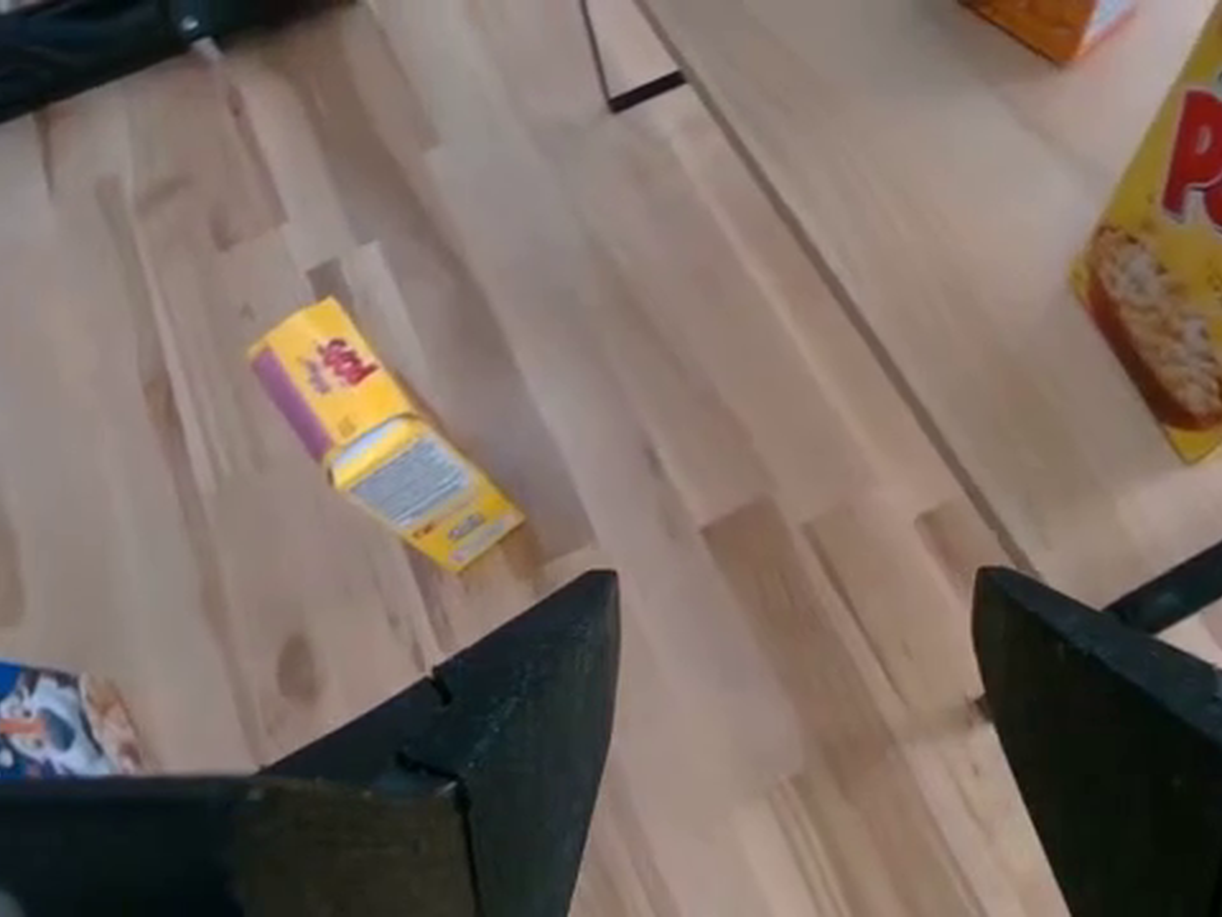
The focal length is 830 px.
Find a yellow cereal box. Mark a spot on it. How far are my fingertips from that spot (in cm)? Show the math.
Where the fingertips would meet: at (807, 600), depth ≈ 10.9 cm
Yellow cereal box: at (398, 469), depth ≈ 30.1 cm
Ahead = object depth - fingertip depth = 30.1 - 10.9 = 19.2 cm
Right of the fingertips ≈ -13.1 cm
Down from the fingertips ≈ -1.5 cm
Straight-line distance = √(ahead² + right² + down²) = √(19.2² + (-13.1)² + (-1.5)²) = 23.3 cm
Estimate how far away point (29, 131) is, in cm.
54.2
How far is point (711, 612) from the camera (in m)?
0.382
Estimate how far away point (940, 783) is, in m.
0.347
